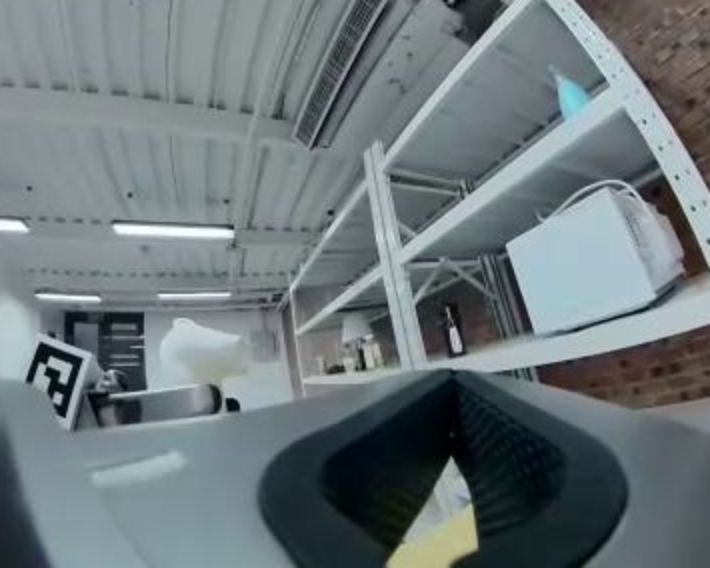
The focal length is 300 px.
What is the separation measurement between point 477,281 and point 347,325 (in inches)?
36.58

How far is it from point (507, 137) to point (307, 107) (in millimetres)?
1332

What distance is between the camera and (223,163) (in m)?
2.586

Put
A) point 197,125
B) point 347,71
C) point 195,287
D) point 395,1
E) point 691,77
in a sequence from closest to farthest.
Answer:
point 691,77 < point 395,1 < point 347,71 < point 197,125 < point 195,287

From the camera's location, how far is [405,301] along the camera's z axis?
44.11 inches

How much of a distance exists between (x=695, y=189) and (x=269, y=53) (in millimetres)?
2143

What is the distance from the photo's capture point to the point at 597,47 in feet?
1.123

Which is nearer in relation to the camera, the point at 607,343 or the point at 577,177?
the point at 607,343

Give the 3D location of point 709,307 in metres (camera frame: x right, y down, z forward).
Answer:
(0.549, 0.076, 0.274)

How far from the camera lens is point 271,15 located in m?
1.340

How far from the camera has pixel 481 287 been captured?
1.354 metres

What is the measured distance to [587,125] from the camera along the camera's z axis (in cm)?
40.9

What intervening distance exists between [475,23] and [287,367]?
20.802 ft

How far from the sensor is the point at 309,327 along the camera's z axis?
2.382 metres

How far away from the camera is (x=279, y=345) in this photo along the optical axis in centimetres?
642.3

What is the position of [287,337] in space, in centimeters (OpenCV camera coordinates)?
(-134.3, 104.2, 629.3)

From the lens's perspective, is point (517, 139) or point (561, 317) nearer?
point (561, 317)

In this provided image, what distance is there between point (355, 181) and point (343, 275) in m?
1.008

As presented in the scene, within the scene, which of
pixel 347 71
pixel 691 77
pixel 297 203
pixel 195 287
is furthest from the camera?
pixel 195 287

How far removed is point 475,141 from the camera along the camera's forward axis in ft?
3.580

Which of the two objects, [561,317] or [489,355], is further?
[489,355]

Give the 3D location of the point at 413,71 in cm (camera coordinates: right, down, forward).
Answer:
(25.7, -119.4, 142.5)

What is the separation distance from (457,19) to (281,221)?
3.058 m
